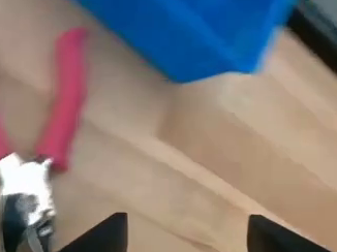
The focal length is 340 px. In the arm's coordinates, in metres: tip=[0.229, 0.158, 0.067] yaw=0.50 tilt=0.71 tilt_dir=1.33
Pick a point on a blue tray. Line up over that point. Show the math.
Blue tray: at (182, 22)
Spot straight below the gripper: (100, 226)
Offset right in the image ≈ 0.023 m
Offset up in the image ≈ 0.099 m
Image right, in the arm's axes = (cos(yaw), sin(yaw)) = (cos(0.50), sin(0.50)) = (0.878, 0.479)
Image up, in the arm's axes = (-sin(yaw), cos(yaw)) = (-0.479, 0.878)
Move = offset right × image right + offset up × image up = 0.023 × (0.878, 0.479) + 0.099 × (-0.479, 0.878) = (-0.027, 0.098) m
New position = tip + move = (0.229, 0.158) + (-0.027, 0.098) = (0.202, 0.256) m
Distance to move = √((-0.027)² + 0.098²) = 0.102 m
Lined up to begin with (within 0.02 m)? 0.102 ≥ 0.02, so no
